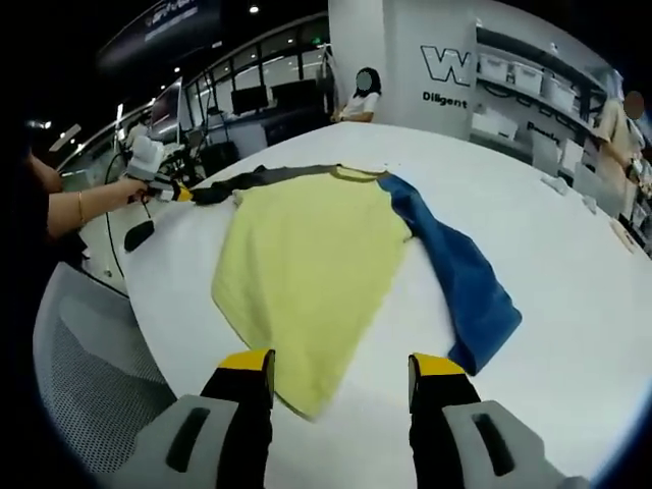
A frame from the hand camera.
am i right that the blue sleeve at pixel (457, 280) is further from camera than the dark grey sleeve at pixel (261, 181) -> no
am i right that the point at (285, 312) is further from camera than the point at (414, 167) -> no
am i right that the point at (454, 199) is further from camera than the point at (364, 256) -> yes
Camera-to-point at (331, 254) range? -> about 273 millimeters
